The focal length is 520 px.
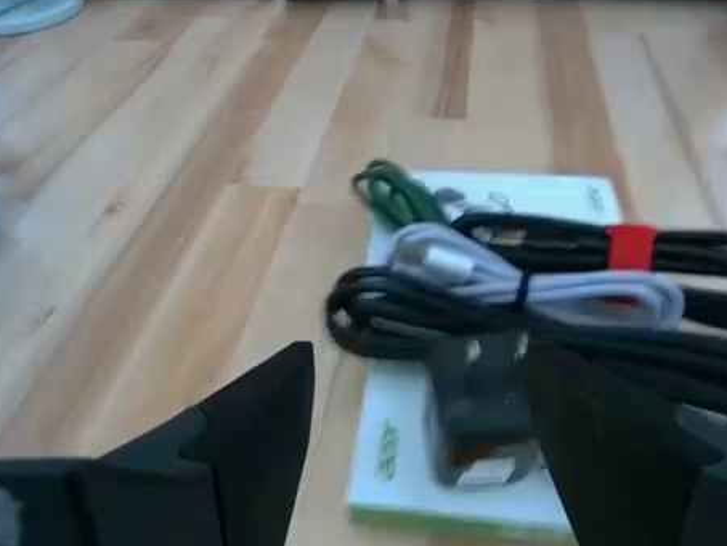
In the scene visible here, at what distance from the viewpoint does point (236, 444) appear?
0.07m

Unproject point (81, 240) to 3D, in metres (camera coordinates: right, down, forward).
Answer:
(-0.147, -0.017, 0.274)

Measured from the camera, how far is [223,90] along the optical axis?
0.38 m

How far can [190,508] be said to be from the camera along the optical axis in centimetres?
5.2

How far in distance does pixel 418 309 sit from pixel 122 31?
436mm

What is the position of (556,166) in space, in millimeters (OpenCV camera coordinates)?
(110, -61, 294)

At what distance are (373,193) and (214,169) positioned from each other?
12.0 centimetres

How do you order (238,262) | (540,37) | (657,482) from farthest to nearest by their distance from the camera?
(540,37) > (238,262) > (657,482)

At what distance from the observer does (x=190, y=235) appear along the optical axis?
0.27 m

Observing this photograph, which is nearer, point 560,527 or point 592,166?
point 560,527

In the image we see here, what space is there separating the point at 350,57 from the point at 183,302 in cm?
25.4

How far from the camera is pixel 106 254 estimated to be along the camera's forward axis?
0.869ft

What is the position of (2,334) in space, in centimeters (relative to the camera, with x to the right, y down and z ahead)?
(-16.0, 2.7, 23.3)

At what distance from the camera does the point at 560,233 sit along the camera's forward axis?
203 millimetres

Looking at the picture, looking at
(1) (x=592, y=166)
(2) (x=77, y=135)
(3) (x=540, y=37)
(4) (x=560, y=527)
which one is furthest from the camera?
(3) (x=540, y=37)

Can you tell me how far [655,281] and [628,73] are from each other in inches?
10.15

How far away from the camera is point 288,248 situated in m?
0.26

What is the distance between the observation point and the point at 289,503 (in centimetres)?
8.8

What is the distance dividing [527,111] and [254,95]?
0.19 m

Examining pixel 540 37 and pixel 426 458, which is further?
pixel 540 37

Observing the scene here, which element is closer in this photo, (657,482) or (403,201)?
(657,482)

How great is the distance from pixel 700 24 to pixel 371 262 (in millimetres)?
386

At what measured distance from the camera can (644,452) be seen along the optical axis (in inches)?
2.60
